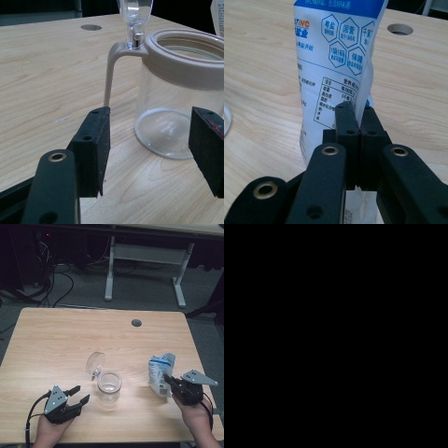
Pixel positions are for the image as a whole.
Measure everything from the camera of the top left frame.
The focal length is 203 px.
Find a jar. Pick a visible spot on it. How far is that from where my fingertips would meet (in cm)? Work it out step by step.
Where the fingertips would meet: at (148, 125), depth ≈ 11.4 cm
Jar: at (186, 90), depth ≈ 14.1 cm
Forward = object depth - fingertip depth = 14.1 - 11.4 = 2.7 cm
Right of the fingertips ≈ 2.9 cm
Down from the fingertips ≈ -2.2 cm
Total distance = √(forward² + right² + down²) = √(2.7² + 2.9² + (-2.2)²) = 4.5 cm
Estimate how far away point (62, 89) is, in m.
0.259
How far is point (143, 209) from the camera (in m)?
0.145
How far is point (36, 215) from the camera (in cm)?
4.6
